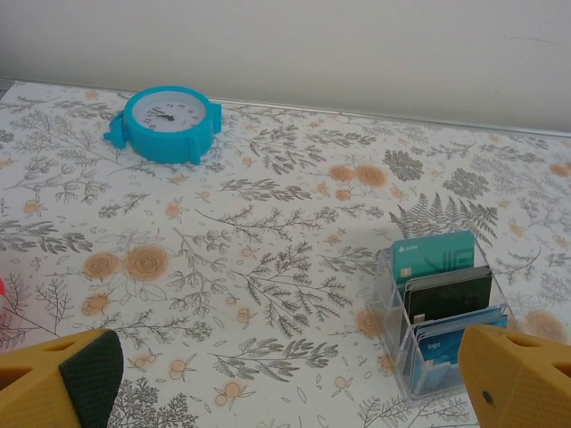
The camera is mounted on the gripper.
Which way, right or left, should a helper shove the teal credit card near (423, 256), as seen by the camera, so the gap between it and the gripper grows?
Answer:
Right.
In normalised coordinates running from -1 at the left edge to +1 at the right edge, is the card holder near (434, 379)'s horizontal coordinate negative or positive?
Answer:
Positive.
